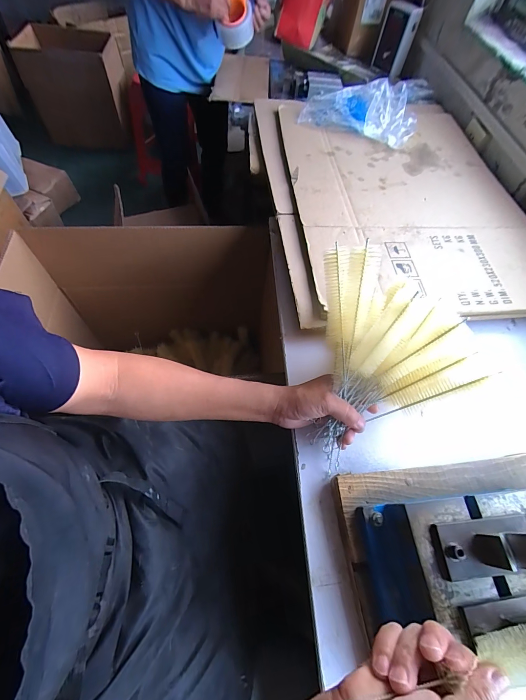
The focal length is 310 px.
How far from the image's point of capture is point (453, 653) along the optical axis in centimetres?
24.3

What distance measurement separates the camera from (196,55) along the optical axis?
3.388 ft

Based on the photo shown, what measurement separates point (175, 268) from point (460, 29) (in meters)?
1.198

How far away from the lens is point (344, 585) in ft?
1.259

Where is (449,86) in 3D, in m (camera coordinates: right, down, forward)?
(0.609, -0.864, 1.017)

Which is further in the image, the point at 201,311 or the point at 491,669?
the point at 201,311

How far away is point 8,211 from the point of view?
3.935ft

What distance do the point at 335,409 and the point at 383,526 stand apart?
0.143 metres

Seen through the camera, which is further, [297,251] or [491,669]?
[297,251]

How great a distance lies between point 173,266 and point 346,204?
48.0 cm

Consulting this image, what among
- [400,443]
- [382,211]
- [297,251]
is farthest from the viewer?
[382,211]

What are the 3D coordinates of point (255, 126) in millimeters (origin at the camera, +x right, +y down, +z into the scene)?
(-20, -640, 887)

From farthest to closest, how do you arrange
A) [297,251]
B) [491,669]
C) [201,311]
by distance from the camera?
[201,311] > [297,251] > [491,669]

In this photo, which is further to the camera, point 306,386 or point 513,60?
point 513,60

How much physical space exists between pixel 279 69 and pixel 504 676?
1653 millimetres

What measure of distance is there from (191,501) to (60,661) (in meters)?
0.255

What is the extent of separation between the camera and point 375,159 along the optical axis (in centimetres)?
81.1

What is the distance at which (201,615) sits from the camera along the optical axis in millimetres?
440

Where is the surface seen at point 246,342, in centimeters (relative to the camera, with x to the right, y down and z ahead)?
(-5.8, -2.7, 109.8)

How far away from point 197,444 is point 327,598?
0.926ft

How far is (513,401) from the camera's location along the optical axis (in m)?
0.527

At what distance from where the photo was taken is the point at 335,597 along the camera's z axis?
0.378 metres

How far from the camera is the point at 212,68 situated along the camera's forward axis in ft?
3.606
